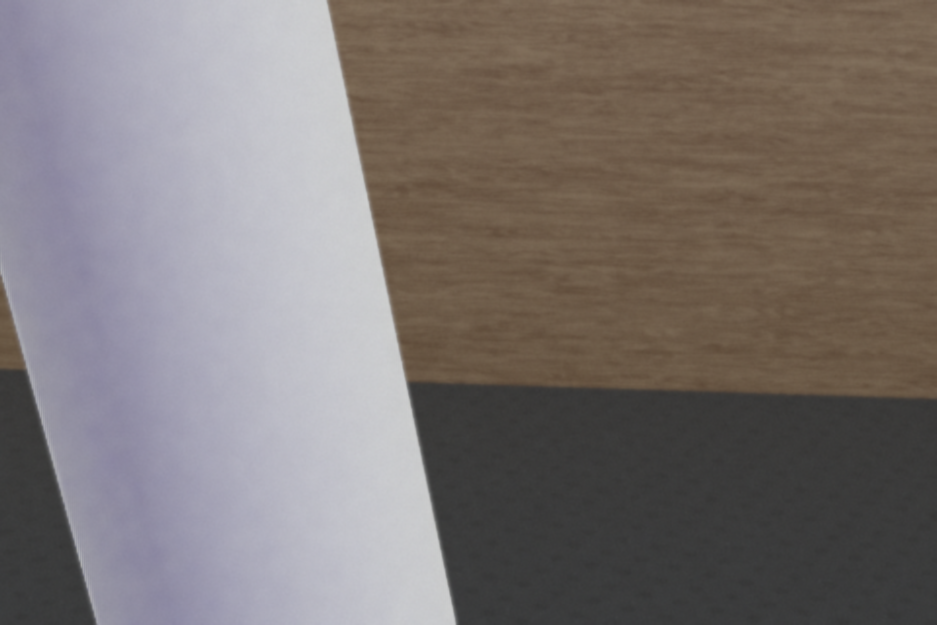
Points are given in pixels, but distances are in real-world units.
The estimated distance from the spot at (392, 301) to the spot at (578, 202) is 0.37 m.
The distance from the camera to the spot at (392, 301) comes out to 3.60 m.
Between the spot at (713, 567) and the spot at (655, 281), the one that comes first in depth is the spot at (713, 567).
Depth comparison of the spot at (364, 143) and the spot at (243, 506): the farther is the spot at (364, 143).
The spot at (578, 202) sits 3.52 m from the camera.
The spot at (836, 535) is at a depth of 2.98 m.
